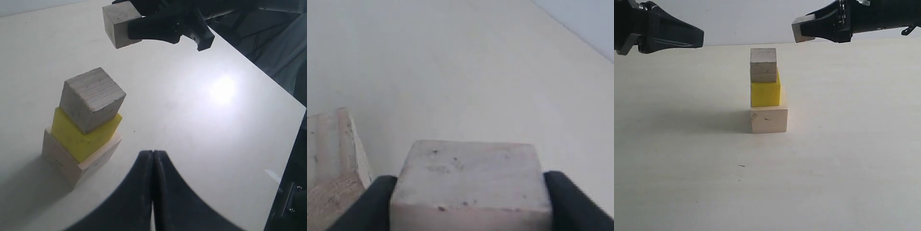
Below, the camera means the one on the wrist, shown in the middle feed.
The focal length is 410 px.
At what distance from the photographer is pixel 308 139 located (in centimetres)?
19.9

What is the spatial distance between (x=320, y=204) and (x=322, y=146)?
0.027m

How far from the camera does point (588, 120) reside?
1.545 feet

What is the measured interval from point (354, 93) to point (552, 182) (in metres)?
0.483

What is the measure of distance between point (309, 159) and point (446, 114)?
322 millimetres

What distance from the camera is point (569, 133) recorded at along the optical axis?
459 mm

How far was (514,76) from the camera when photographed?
0.553 m

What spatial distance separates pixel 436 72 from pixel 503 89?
102 millimetres

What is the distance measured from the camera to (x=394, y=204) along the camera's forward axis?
99mm

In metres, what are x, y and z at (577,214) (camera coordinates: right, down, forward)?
(0.026, 0.021, 0.092)

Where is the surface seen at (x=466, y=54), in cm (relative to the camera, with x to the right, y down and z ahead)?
(0.9, -9.0, 60.8)

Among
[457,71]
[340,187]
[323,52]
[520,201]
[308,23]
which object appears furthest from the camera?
[308,23]

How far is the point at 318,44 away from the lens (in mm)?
677

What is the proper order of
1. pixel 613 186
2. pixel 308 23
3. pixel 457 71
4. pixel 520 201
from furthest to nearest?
pixel 308 23, pixel 457 71, pixel 613 186, pixel 520 201

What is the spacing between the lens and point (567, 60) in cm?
56.8

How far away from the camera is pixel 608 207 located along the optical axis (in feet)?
1.251

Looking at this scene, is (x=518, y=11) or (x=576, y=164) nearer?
(x=576, y=164)

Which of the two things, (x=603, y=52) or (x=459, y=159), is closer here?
(x=459, y=159)

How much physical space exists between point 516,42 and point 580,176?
268 mm

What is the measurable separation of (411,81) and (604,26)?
10.58 inches

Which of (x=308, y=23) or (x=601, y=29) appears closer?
(x=601, y=29)

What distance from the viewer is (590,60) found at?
562 mm

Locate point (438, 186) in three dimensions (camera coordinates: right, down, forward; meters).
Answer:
(-0.005, 0.017, 0.104)
